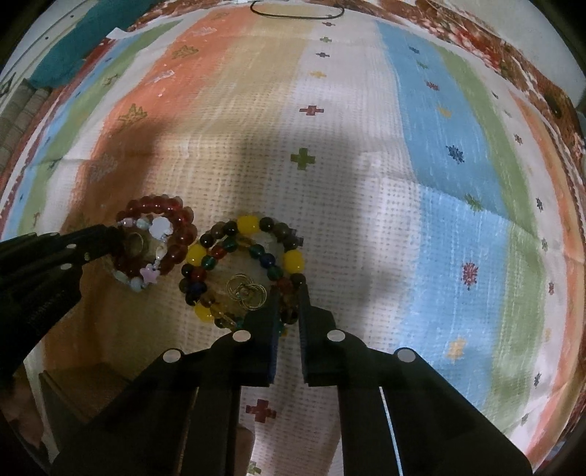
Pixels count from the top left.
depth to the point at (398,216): 0.137 m
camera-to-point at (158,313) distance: 0.126 m
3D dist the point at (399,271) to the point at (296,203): 0.079 m
